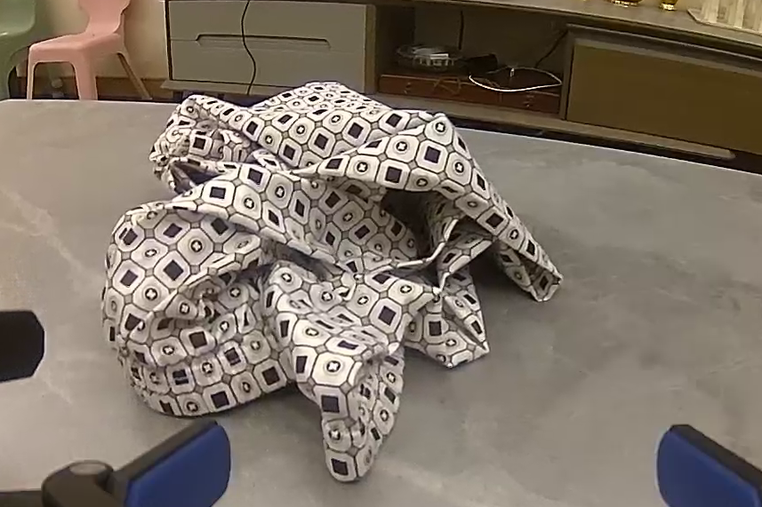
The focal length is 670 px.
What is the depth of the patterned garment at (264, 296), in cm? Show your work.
Real size: about 17.6 cm
Edge pixels: (151, 406), (449, 120)
Apparent size = sqrt((449 - 151)^2 + (406 - 120)^2) = 413 px
Distance = focal length * real size / apparent size = 670 * 17.6 / 413 = 28.6 cm
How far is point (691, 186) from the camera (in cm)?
50.3
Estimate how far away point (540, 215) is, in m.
0.434
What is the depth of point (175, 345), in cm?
24.0
